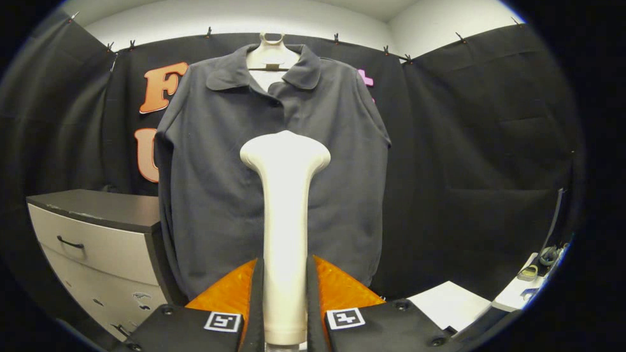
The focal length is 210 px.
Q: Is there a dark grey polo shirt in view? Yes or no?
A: Yes.
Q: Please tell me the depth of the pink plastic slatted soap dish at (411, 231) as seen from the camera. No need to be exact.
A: I can't see the pink plastic slatted soap dish here.
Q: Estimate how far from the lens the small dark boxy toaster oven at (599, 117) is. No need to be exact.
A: The camera can't see the small dark boxy toaster oven from here.
